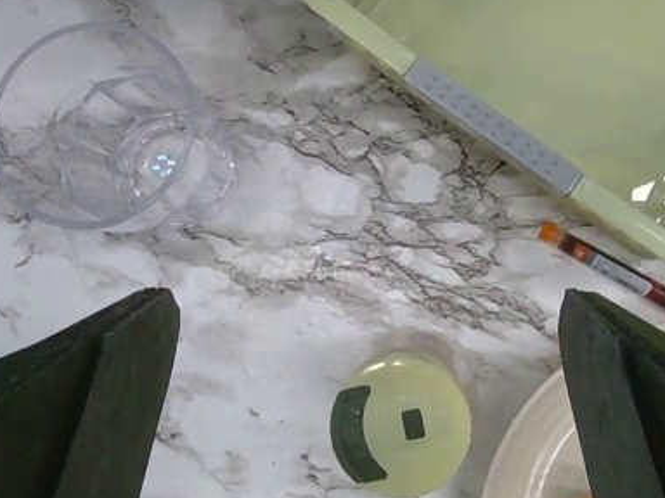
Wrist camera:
<question>If air were blown at the red pen at pixel <567, 242> from the photo's middle outward, which way would the red pen at pixel <567, 242> be pushed, right or left?</question>
<answer>Right.</answer>
<question>If this image is rotated 90 degrees clockwise, would the red pen at pixel <567, 242> end up above or below the gripper?</question>
<answer>Below.</answer>
